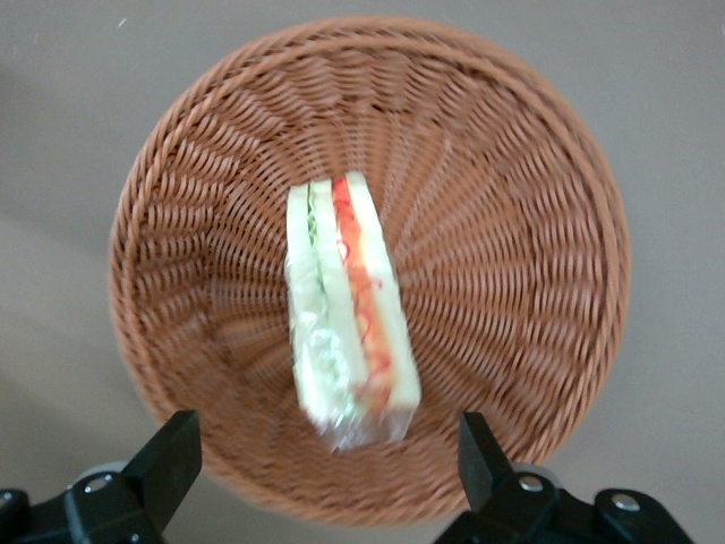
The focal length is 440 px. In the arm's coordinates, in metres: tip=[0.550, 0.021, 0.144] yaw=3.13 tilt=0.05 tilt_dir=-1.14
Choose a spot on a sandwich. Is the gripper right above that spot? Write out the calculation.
Sandwich: at (346, 312)
Going straight down, the gripper lands at: (343, 366)
Gap right in the picture ≈ 0.001 m
Gap up in the picture ≈ 0.026 m
Picture right, in the arm's axes = (cos(yaw), sin(yaw)) = (cos(3.13), sin(3.13)) = (-1.000, 0.012)
Picture up, in the arm's axes = (-sin(yaw), cos(yaw)) = (-0.012, -1.000)
Move = gap right × picture right + gap up × picture up = 0.001 × (-1.000, 0.012) + 0.026 × (-0.012, -1.000) = (-0.001, -0.026) m
New position = tip + move = (0.550, 0.021) + (-0.001, -0.026) = (0.549, -0.005) m
Length of the move = √((-0.001)² + (-0.026)²) = 0.026 m
Lined up (within 0.02 m)? 0.026 ≥ 0.02, so no
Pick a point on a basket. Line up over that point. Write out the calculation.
Basket: at (510, 248)
Going straight down, the gripper lands at: (343, 366)
Gap right in the picture ≈ 0.104 m
Gap up in the picture ≈ 0.055 m
Picture right, in the arm's axes = (cos(yaw), sin(yaw)) = (cos(3.13), sin(3.13)) = (-1.000, 0.012)
Picture up, in the arm's axes = (-sin(yaw), cos(yaw)) = (-0.012, -1.000)
Move = gap right × picture right + gap up × picture up = 0.104 × (-1.000, 0.012) + 0.055 × (-0.012, -1.000) = (-0.105, -0.054) m
New position = tip + move = (0.550, 0.021) + (-0.105, -0.054) = (0.445, -0.033) m
Length of the move = √((-0.105)² + (-0.054)²) = 0.118 m
Lined up before moving (within 0.02 m)? 0.118 ≥ 0.02, so no
